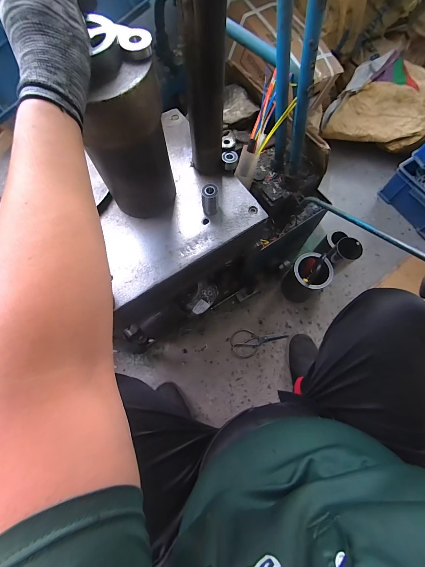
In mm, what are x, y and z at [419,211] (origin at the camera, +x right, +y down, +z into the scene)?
(806, -280, 998)

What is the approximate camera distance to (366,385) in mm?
435

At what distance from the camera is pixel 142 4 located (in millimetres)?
511

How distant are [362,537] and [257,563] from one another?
88mm

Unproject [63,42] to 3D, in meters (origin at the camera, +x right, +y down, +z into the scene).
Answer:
(-0.139, -0.224, 0.238)

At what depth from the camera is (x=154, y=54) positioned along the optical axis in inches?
28.76

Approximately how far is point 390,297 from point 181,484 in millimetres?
465

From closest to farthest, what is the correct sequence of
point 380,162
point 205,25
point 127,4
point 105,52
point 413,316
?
point 105,52, point 205,25, point 413,316, point 127,4, point 380,162

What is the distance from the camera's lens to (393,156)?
109.3 cm

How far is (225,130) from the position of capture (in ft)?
2.29

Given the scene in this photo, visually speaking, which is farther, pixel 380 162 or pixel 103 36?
pixel 380 162

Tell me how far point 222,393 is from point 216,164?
27.29 inches

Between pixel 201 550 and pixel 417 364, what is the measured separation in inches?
16.33

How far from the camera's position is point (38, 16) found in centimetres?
22.8

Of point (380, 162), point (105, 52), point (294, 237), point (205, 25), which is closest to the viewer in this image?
point (105, 52)

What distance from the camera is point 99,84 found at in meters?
0.31

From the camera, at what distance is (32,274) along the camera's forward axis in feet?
0.60

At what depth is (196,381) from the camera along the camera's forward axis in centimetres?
86.1

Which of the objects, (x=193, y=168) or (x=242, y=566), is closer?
(x=242, y=566)

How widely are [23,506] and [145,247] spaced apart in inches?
16.72

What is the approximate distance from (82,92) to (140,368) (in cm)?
78.4

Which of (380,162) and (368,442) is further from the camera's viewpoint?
(380,162)

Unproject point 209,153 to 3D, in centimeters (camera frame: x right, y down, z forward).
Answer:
(-0.6, -26.9, 53.1)
